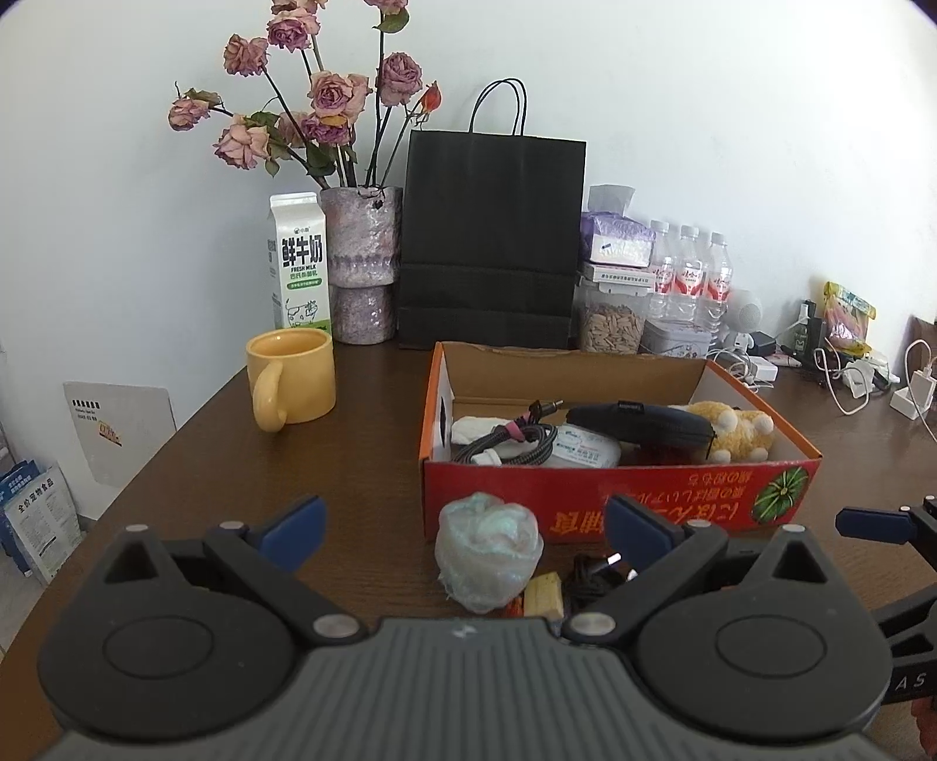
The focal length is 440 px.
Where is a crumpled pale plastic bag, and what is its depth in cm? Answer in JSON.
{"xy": [489, 551], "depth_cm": 22.0}
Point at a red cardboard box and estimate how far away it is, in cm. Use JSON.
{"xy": [581, 490], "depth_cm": 26.9}
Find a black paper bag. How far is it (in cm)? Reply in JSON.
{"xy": [492, 240], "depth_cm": 59.7}
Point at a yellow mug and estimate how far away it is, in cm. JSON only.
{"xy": [293, 376], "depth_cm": 40.8}
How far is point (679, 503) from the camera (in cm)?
27.9
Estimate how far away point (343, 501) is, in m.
0.329
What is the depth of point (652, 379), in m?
0.484
